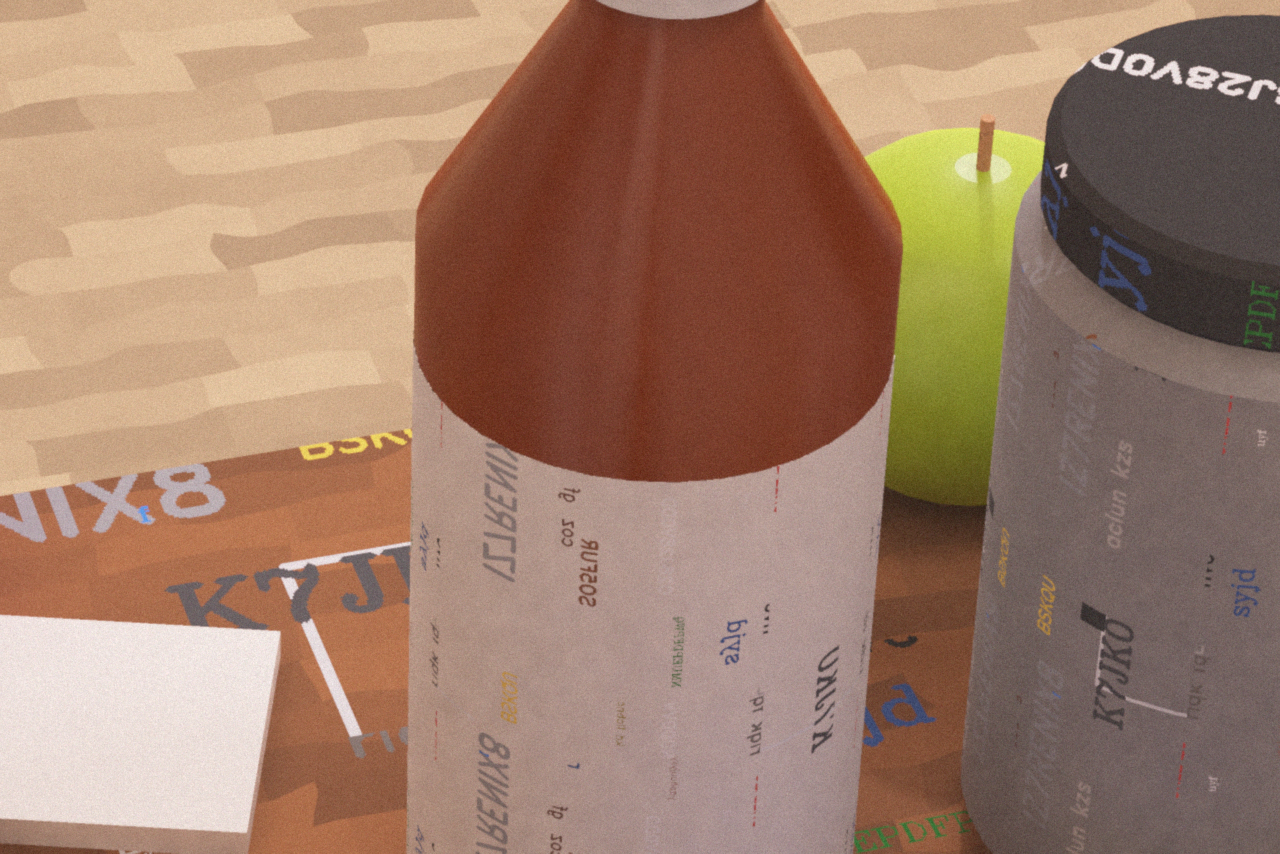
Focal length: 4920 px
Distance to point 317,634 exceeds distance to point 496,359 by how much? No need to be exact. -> 151 mm more distance.
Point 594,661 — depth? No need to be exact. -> 701 mm, roughly.
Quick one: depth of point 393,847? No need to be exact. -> 788 mm or so.
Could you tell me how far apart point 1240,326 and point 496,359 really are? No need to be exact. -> Roughly 108 mm in a straight line.
